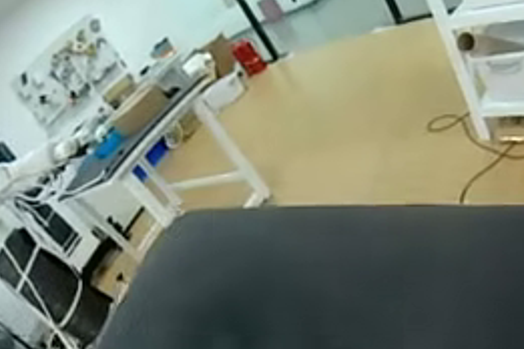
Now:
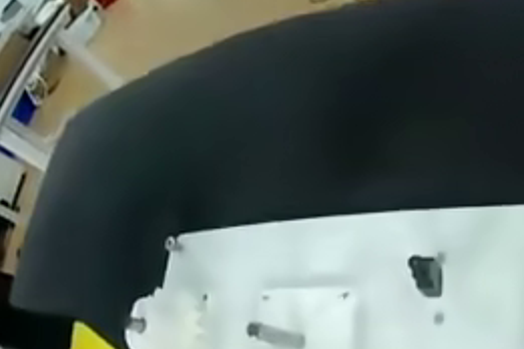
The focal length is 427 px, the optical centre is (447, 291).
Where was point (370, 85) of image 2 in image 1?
[367, 295]
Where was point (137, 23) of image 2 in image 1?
[275, 103]
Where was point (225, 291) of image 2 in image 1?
out of view
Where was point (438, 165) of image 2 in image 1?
out of view
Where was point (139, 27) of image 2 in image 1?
[276, 109]
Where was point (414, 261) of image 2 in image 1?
out of view
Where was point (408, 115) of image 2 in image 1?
[380, 331]
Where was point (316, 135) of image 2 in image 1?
[322, 326]
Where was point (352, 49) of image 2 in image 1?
[368, 256]
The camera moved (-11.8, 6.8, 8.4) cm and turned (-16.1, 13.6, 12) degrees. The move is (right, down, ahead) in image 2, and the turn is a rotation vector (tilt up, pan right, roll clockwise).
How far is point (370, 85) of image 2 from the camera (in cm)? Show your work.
In image 1: (367, 295)
Lens distortion: too large to triangulate
Estimated depth ≈ 26.8 cm
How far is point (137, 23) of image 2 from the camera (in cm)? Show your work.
In image 1: (275, 103)
Lens distortion: too large to triangulate
Estimated depth ≈ 174.9 cm
